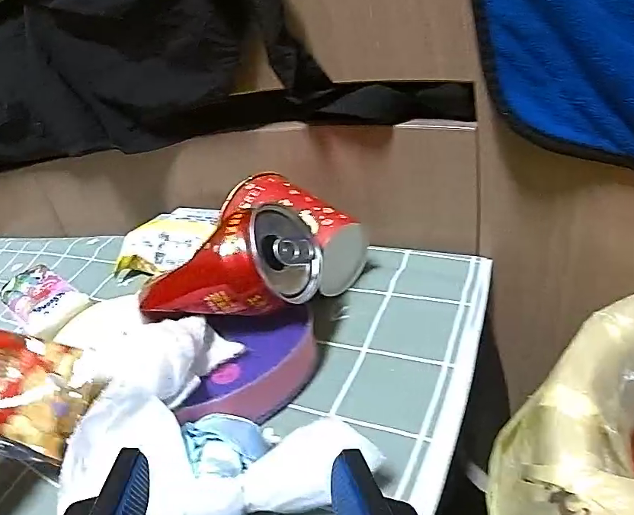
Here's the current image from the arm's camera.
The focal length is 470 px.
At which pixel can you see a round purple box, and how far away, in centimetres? (261, 371), 22.0 centimetres
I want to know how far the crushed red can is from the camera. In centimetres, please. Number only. 22.0
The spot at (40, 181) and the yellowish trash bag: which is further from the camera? spot at (40, 181)
